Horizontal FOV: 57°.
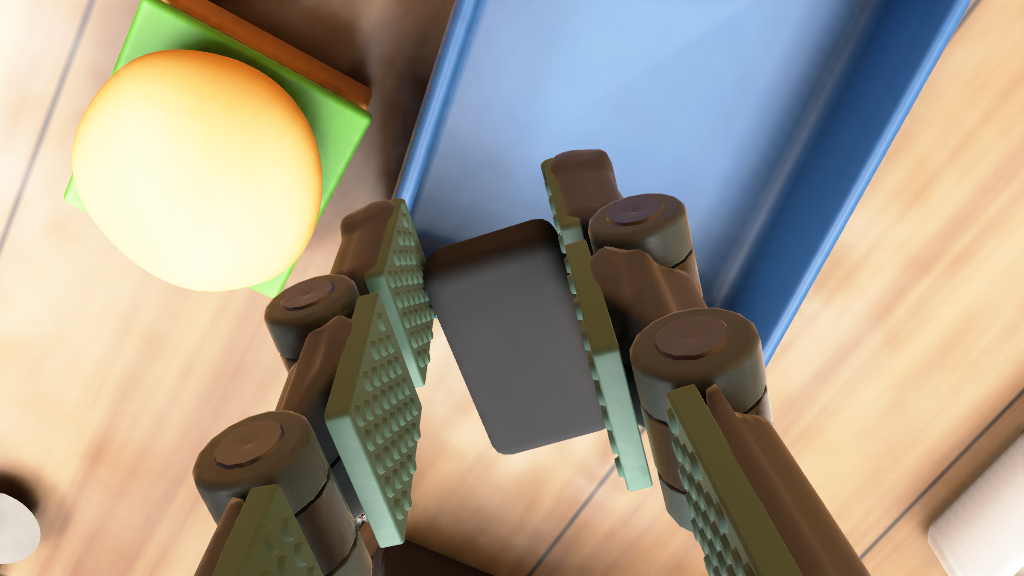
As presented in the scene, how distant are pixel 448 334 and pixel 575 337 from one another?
0.03 metres

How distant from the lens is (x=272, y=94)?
0.25 meters

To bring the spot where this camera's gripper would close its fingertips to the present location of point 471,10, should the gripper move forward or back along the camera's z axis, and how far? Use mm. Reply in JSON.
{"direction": "forward", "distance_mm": 75}

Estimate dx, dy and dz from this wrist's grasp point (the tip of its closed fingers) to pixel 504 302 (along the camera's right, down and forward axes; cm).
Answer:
(0.3, 0.5, 1.0)

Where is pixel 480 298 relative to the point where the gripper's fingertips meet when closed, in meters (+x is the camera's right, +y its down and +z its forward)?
(-0.002, 0.004, 0.010)

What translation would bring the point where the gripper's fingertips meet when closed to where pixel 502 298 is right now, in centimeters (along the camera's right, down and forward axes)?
(0.2, 0.4, 1.0)

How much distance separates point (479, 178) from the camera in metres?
0.31

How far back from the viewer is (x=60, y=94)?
29.9 cm

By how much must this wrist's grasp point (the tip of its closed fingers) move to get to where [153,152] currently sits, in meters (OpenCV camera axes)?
(-0.091, -0.034, 0.076)

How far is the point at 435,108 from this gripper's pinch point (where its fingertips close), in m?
0.10

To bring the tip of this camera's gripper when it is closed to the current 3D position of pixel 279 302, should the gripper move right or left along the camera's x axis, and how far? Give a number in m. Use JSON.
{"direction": "left", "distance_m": 0.034}

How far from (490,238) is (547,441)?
46 millimetres

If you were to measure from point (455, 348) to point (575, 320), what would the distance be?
0.03 meters

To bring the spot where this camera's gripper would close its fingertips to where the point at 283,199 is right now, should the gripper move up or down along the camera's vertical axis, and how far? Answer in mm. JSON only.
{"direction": "up", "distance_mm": 23}

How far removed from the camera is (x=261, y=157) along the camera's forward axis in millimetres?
254

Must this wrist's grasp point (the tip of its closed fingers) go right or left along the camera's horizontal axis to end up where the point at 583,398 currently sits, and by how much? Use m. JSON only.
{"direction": "right", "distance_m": 0.019}

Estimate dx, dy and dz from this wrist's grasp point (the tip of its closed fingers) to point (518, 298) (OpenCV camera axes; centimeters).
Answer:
(0.5, 0.4, 1.0)

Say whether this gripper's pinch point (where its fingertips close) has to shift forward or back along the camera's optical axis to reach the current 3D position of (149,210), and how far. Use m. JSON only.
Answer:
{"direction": "forward", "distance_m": 0.083}

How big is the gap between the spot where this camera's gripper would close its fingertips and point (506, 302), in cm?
1.2

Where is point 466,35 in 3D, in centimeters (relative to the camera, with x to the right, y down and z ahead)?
(-1.2, -6.8, 25.1)
